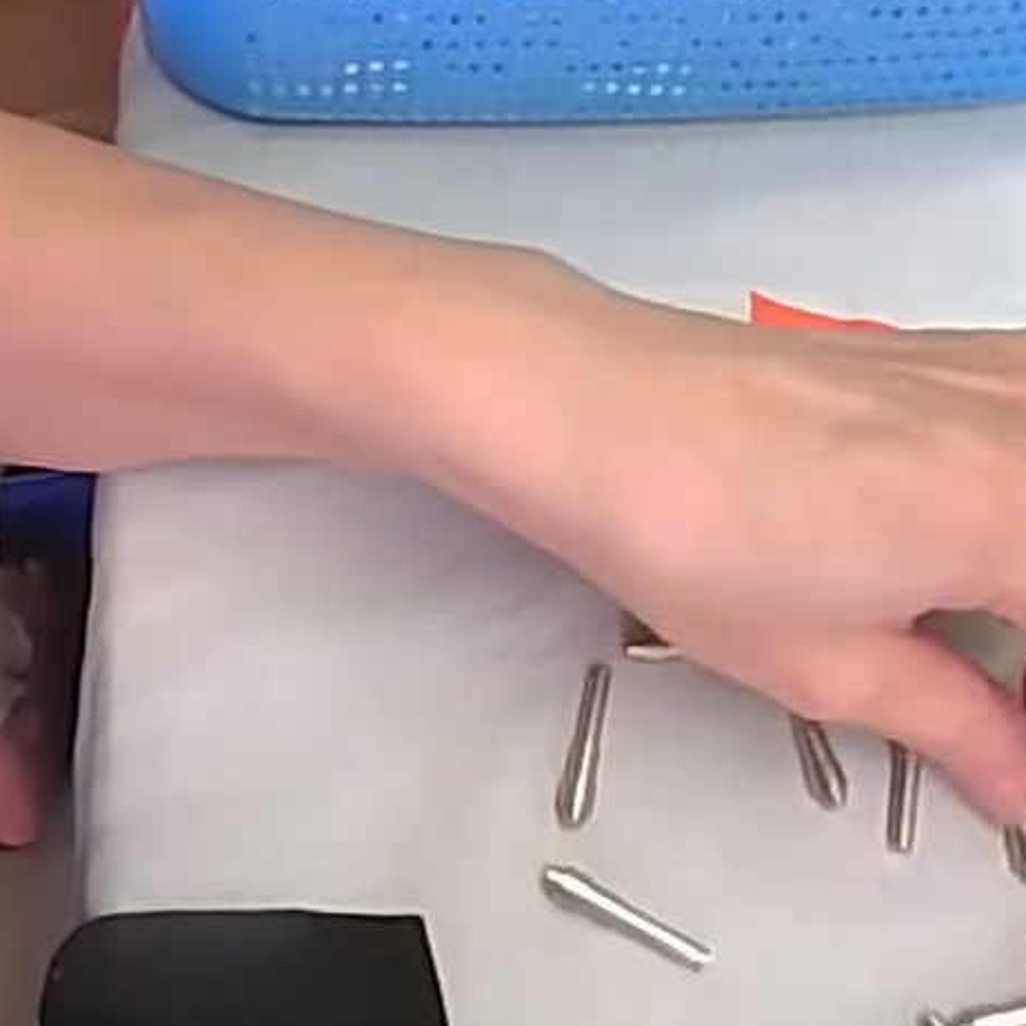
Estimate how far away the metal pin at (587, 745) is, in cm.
26.3
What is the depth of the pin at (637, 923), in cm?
25.0
